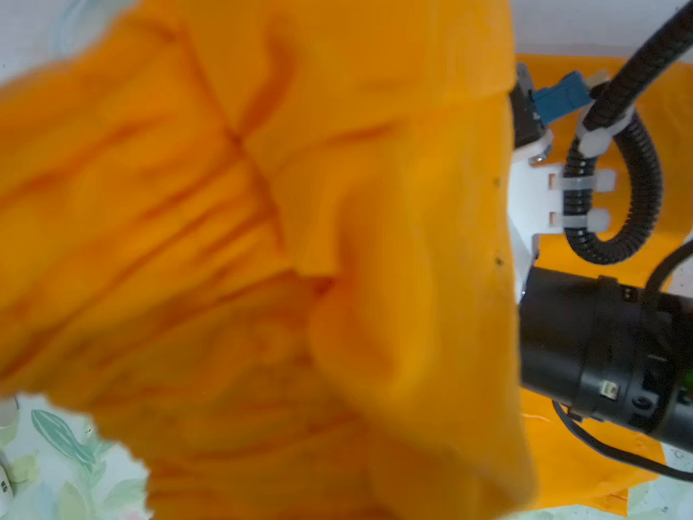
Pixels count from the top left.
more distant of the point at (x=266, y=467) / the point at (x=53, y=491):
point at (x=53, y=491)
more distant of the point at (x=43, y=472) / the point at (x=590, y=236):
point at (x=43, y=472)
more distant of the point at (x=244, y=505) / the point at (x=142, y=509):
point at (x=142, y=509)
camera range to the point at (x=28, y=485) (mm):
273
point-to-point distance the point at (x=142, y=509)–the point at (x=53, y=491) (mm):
78
